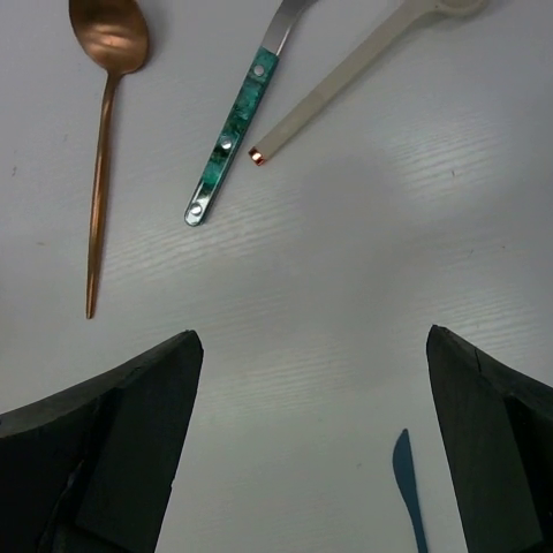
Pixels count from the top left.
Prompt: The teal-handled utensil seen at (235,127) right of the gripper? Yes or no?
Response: No

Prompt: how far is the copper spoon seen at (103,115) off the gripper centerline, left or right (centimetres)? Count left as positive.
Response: +14

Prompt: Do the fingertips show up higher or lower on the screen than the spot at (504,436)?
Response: Higher

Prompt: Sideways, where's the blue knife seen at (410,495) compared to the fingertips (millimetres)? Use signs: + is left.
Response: -63

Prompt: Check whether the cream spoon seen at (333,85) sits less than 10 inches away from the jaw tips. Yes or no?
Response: Yes

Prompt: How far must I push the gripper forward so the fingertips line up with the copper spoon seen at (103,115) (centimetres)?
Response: 18

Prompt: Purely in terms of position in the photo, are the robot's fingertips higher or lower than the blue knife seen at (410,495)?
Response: Higher

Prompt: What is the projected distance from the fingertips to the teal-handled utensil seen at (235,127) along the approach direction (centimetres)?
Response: 17

